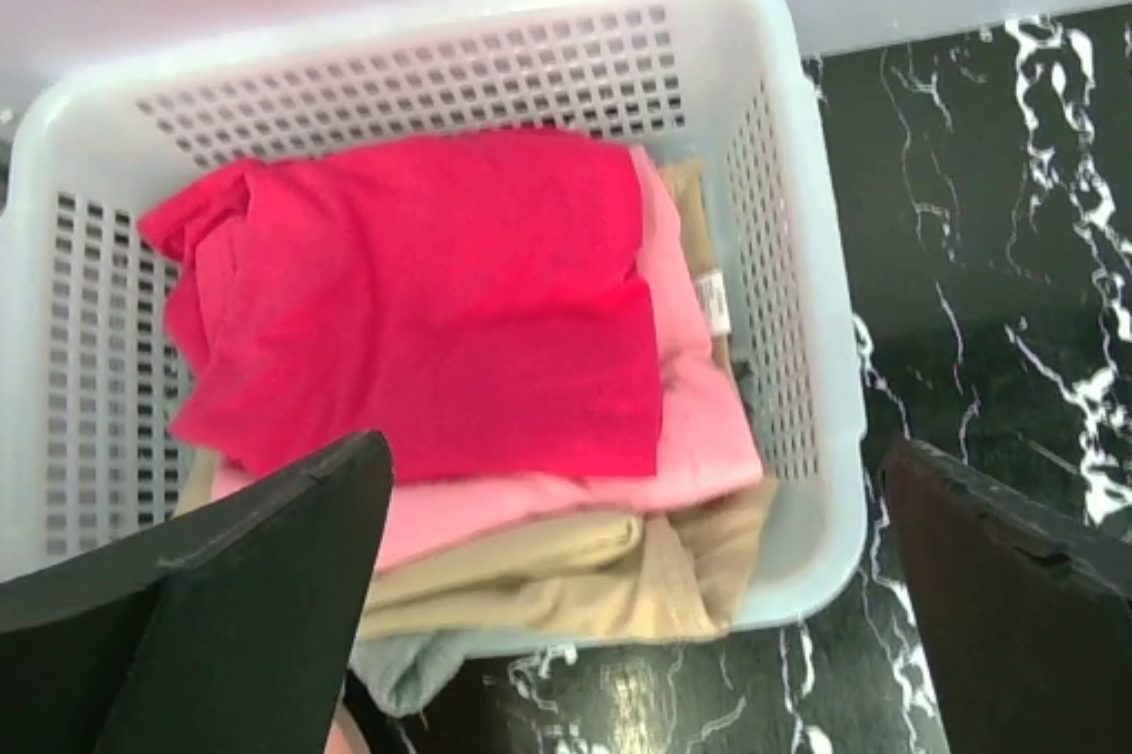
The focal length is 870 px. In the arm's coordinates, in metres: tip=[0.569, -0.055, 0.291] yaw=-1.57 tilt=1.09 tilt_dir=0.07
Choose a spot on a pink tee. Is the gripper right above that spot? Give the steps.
Pink tee: at (690, 443)
Going straight down, the gripper lands at: (706, 509)
Offset right in the image ≈ -0.007 m
Offset up in the image ≈ 0.025 m
Image right, in the arm's axes = (cos(yaw), sin(yaw)) = (cos(-1.57), sin(-1.57)) = (0.001, -1.000)
Image up, in the arm's axes = (-sin(yaw), cos(yaw)) = (1.000, 0.001)
Move = offset right * image right + offset up * image up = -0.007 * (0.001, -1.000) + 0.025 * (1.000, 0.001) = (0.025, 0.007) m
New position = tip + move = (0.569, -0.055) + (0.025, 0.007) = (0.594, -0.048) m
Distance to move = sqrt(0.025^2 + 0.007^2) = 0.026 m
Lined up (within 0.02 m)? 0.026 >= 0.02, so no
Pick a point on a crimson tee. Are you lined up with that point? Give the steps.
Crimson tee: at (432, 299)
Going straight down, the gripper lands at: (706, 509)
Offset right in the image ≈ -0.121 m
Offset up in the image ≈ 0.091 m
Image right, in the arm's axes = (cos(yaw), sin(yaw)) = (cos(-1.57), sin(-1.57)) = (0.001, -1.000)
Image up, in the arm's axes = (-sin(yaw), cos(yaw)) = (1.000, 0.001)
Move = offset right * image right + offset up * image up = -0.121 * (0.001, -1.000) + 0.091 * (1.000, 0.001) = (0.091, 0.121) m
New position = tip + move = (0.569, -0.055) + (0.091, 0.121) = (0.660, 0.066) m
Distance to move = sqrt(0.091^2 + 0.121^2) = 0.151 m
Lined up (within 0.02 m)? 0.151 >= 0.02, so no
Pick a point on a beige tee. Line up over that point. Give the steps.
Beige tee: at (557, 588)
Going straight down, the gripper lands at: (706, 509)
Offset right in the image ≈ -0.050 m
Offset up in the image ≈ -0.029 m
Image right, in the arm's axes = (cos(yaw), sin(yaw)) = (cos(-1.57), sin(-1.57)) = (0.001, -1.000)
Image up, in the arm's axes = (-sin(yaw), cos(yaw)) = (1.000, 0.001)
Move = offset right * image right + offset up * image up = -0.050 * (0.001, -1.000) + (-0.029) * (1.000, 0.001) = (-0.029, 0.050) m
New position = tip + move = (0.569, -0.055) + (-0.029, 0.050) = (0.540, -0.005) m
Distance to move = sqrt((-0.029)^2 + 0.050^2) = 0.058 m
Already lined up (within 0.02 m)? 0.058 >= 0.02, so no
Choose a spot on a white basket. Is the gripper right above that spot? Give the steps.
White basket: at (806, 321)
Going straight down, the gripper lands at: (706, 509)
Offset right in the image ≈ 0.038 m
Offset up in the image ≈ 0.070 m
Image right, in the arm's axes = (cos(yaw), sin(yaw)) = (cos(-1.57), sin(-1.57)) = (0.001, -1.000)
Image up, in the arm's axes = (-sin(yaw), cos(yaw)) = (1.000, 0.001)
Move = offset right * image right + offset up * image up = 0.038 * (0.001, -1.000) + 0.070 * (1.000, 0.001) = (0.070, -0.038) m
New position = tip + move = (0.569, -0.055) + (0.070, -0.038) = (0.639, -0.093) m
Distance to move = sqrt(0.070^2 + (-0.038)^2) = 0.080 m
Lined up (within 0.02 m)? 0.080 >= 0.02, so no
